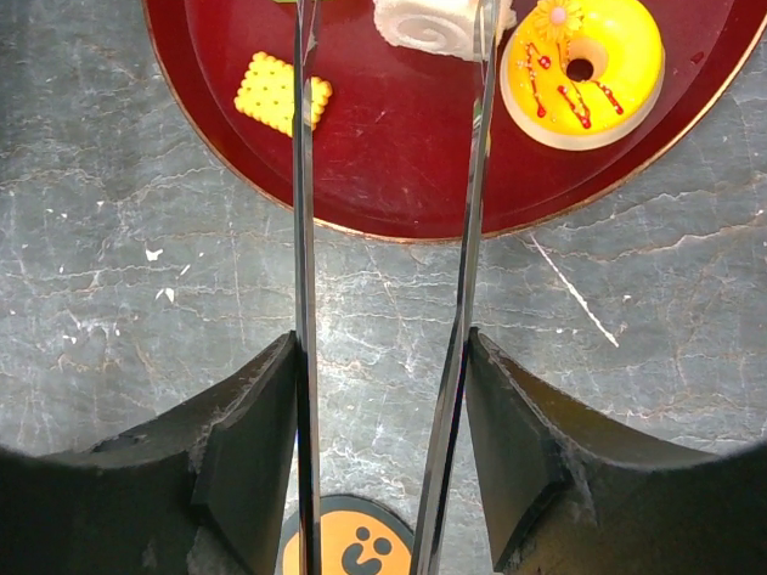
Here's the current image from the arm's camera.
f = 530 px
In terms of the image's left and right, which way does the yellow donut go to reach the cake slice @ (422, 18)?
[1] left [2] right
Answer:
1
Relative to the yellow donut, tell me if the red tray @ (393, 130) is right or left in the image.
[1] right [2] left
Answer:
2
Should the cake slice go down or up in the frame in order to reach the red tray @ (393, 130)?
[1] down [2] up
Answer:
1
do the fingertips overshoot the cake slice when the gripper goes 0.3 meters forward?
[1] Yes [2] No
Answer:
1
